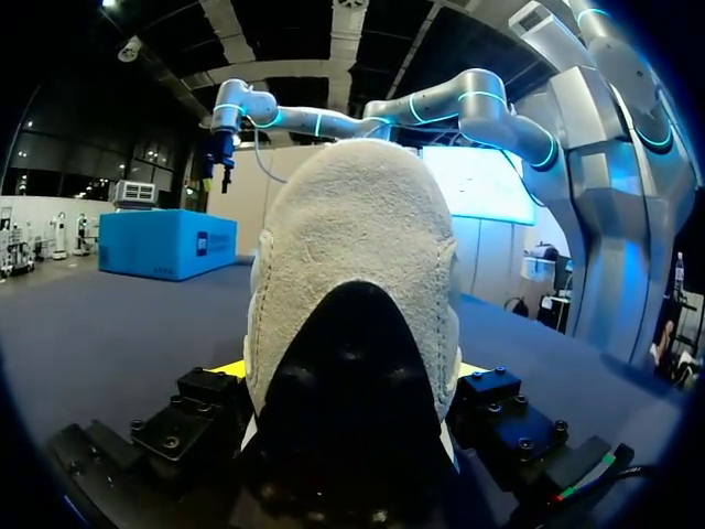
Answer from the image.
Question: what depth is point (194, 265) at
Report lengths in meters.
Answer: 0.43 m.

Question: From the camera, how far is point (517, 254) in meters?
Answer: 2.29 m.

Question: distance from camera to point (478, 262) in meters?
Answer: 2.28 m.

